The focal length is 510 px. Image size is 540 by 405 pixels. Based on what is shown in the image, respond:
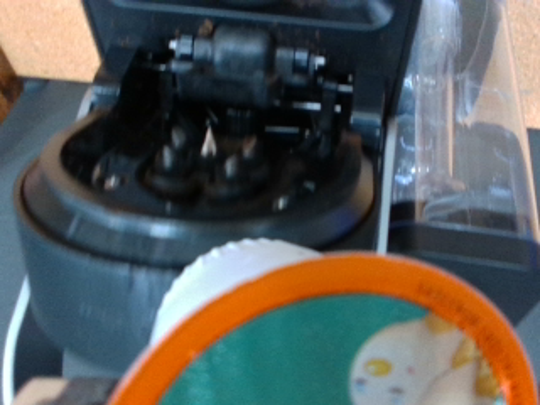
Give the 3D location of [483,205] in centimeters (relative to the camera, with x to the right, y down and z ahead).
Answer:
(9.3, 0.2, 23.5)

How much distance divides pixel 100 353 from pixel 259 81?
0.10 m

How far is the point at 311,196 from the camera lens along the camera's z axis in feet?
0.45

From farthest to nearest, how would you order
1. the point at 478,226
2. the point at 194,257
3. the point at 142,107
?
1. the point at 478,226
2. the point at 142,107
3. the point at 194,257

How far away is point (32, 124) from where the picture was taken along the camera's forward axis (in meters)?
0.58

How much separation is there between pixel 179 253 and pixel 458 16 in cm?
32.0

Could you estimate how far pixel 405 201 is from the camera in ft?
0.78

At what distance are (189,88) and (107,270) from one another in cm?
7.7

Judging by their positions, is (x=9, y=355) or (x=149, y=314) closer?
(x=149, y=314)

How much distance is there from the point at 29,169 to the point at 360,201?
0.308 feet

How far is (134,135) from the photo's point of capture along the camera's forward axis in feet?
0.60

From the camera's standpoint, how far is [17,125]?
22.85 inches

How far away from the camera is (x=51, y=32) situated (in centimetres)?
55.6

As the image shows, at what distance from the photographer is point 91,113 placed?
17.5cm

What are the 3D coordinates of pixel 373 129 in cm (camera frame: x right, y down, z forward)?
(3.3, -2.5, 18.0)

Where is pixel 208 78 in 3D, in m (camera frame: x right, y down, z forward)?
(-0.023, -0.040, 0.170)

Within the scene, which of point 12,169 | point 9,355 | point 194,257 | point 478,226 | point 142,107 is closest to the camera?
point 194,257

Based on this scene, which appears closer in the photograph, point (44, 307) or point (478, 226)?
point (44, 307)

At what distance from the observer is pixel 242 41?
7.29 inches

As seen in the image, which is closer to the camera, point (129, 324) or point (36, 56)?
point (129, 324)

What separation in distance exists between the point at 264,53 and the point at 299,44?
1.3cm

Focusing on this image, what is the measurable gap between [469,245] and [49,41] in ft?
1.69

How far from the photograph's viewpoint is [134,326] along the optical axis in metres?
0.12
